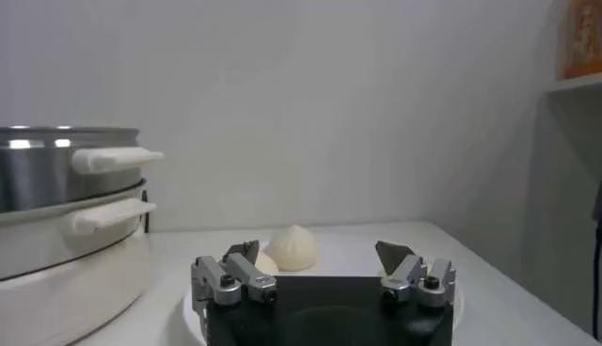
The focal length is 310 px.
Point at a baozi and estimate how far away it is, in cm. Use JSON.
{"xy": [292, 247], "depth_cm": 45.1}
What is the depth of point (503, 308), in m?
0.347
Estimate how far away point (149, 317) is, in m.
0.360
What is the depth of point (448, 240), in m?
0.554
